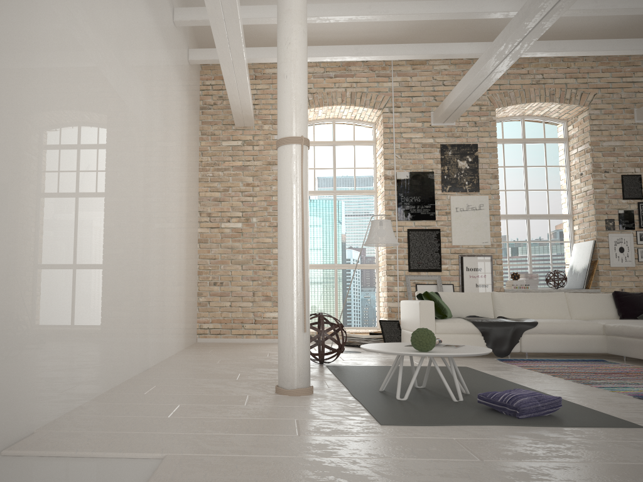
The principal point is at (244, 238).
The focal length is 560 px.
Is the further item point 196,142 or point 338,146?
point 338,146

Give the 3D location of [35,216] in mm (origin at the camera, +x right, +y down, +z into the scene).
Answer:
(-1107, -113, 2966)

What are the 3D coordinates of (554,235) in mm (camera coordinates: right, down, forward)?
(5190, -52, 9379)

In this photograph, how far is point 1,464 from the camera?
242cm

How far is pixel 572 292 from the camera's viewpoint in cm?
856

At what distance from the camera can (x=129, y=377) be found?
4841mm

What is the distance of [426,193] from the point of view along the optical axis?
29.1 feet

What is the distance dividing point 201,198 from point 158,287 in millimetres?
3295

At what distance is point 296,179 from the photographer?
4.20 m

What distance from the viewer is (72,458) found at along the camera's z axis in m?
2.51

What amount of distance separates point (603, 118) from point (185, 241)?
6863 mm

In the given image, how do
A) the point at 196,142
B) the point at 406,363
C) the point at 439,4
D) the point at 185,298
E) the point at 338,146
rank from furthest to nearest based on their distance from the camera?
the point at 338,146, the point at 196,142, the point at 185,298, the point at 439,4, the point at 406,363

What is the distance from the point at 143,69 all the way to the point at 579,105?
23.7 feet

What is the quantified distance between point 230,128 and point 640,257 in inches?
262

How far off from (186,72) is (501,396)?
6.08 m

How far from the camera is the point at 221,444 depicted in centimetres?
268

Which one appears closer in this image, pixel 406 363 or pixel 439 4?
pixel 406 363

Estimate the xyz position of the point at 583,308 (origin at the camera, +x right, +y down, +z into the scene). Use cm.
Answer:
(438, 91, 724)

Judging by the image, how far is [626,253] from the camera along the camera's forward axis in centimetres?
860

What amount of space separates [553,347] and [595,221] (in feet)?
10.7

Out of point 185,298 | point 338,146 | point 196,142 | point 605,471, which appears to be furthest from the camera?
point 338,146

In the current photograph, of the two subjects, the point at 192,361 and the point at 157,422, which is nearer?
the point at 157,422

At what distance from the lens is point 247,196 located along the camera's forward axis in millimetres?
9060
